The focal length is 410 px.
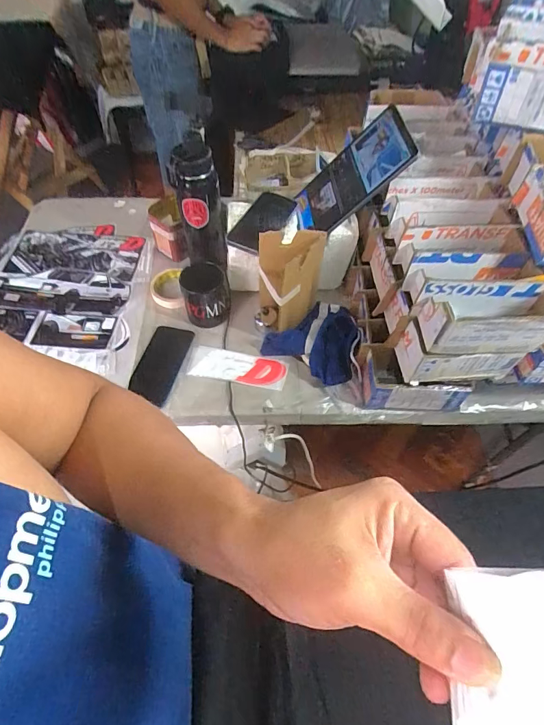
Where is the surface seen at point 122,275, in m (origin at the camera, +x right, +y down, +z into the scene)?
(-0.332, -0.195, 0.913)

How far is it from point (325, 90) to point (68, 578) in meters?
1.778

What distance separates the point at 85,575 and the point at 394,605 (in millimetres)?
173

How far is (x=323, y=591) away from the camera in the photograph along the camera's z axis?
0.577 feet

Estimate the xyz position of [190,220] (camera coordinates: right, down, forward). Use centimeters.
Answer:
(-15.9, -27.6, 79.5)

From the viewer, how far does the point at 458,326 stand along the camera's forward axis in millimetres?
527

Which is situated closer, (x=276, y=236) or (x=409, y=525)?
(x=409, y=525)

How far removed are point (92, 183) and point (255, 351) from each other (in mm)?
2318

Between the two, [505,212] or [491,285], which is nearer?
[491,285]

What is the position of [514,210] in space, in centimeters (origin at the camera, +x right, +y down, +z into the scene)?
(38.2, -24.0, 64.4)

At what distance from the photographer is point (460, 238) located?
63.6 centimetres

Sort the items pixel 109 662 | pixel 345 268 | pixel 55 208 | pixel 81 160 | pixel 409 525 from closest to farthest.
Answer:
pixel 409 525 < pixel 109 662 < pixel 345 268 < pixel 55 208 < pixel 81 160

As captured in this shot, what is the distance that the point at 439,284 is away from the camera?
556mm

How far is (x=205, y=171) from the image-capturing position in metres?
0.715

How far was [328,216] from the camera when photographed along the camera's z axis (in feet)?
2.577

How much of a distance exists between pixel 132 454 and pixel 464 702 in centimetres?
22.8

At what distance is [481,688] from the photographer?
0.537 ft

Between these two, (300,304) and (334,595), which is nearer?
(334,595)

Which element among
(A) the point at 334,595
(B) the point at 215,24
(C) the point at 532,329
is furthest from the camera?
(B) the point at 215,24

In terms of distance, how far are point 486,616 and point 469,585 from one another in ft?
0.040

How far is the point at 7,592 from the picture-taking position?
0.184m

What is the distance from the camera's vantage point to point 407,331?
641 mm

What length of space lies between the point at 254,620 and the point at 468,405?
1.695 ft
